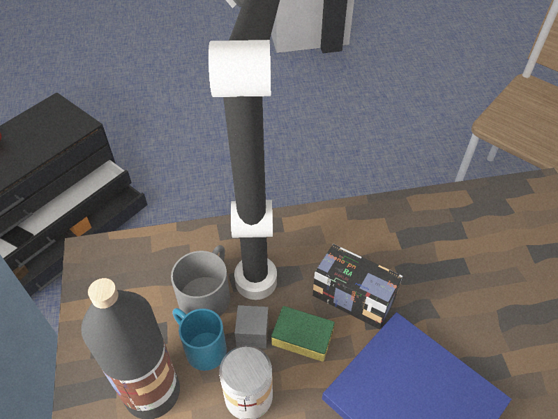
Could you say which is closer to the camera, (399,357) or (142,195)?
(399,357)

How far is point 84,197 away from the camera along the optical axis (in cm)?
209.8

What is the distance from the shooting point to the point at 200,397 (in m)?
0.854

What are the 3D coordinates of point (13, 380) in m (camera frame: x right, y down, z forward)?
(-0.503, 0.325, 1.040)

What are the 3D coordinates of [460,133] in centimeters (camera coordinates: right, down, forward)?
(84.6, -35.4, 256.3)

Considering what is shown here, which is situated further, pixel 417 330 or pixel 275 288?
pixel 275 288

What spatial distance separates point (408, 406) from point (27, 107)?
8.119 ft

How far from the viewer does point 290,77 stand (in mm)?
2825

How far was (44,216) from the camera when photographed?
2039 millimetres

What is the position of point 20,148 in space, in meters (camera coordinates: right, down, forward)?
(-0.907, -0.214, 1.926)

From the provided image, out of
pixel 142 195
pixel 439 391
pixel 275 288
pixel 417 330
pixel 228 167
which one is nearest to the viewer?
pixel 439 391

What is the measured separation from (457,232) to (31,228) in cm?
157.0

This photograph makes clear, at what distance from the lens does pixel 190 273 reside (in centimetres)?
96.1

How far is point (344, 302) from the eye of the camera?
921mm

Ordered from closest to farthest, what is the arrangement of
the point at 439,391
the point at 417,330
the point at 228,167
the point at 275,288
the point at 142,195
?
1. the point at 439,391
2. the point at 417,330
3. the point at 275,288
4. the point at 142,195
5. the point at 228,167

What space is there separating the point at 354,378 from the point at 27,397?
67.8cm

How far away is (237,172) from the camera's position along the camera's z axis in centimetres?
70.5

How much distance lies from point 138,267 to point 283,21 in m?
2.115

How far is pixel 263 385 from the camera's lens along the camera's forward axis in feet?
2.477

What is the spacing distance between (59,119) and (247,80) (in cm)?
167.2

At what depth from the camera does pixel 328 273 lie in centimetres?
90.2

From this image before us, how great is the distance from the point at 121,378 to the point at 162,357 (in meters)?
0.060
